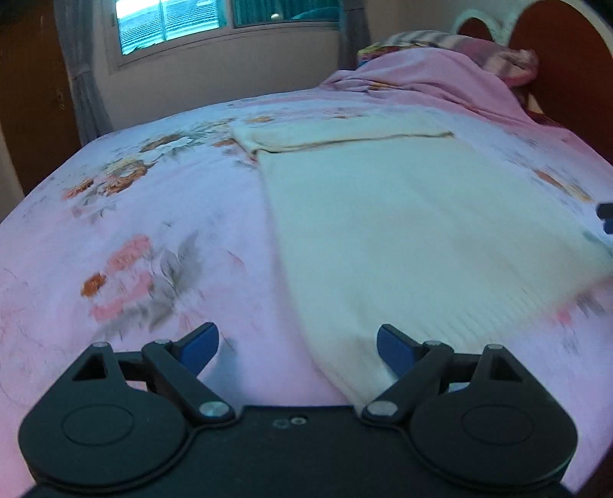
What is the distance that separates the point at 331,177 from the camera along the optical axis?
1.075 feet

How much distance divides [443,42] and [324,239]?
1.05 m

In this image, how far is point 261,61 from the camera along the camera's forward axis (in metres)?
1.52

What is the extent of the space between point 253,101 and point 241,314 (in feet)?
3.24

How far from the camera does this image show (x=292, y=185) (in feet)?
1.04

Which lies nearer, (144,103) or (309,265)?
(309,265)

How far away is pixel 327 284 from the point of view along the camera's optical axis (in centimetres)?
19.6

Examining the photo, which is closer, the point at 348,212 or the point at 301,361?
the point at 301,361

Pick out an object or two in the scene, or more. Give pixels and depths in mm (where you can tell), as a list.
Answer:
- cream ribbed garment (402, 214): 256 mm
- wooden headboard (566, 65)
- window (214, 23)
- brown door (30, 95)
- pink floral bedsheet (153, 214): 304 mm
- bunched pink blanket (441, 77): 669 mm

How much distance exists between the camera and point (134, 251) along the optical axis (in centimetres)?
25.0

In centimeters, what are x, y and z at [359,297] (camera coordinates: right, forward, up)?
(3.9, 18.4, -2.5)

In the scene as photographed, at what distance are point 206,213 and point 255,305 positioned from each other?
146 millimetres

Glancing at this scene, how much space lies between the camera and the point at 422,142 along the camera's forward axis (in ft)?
1.40

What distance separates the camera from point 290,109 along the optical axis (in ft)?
2.32

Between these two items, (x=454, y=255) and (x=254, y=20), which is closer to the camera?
(x=454, y=255)

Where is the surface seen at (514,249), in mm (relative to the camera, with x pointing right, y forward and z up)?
(196, 206, 10)

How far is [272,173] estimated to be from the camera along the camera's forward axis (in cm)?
35.0

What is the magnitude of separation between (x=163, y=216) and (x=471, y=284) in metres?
0.31
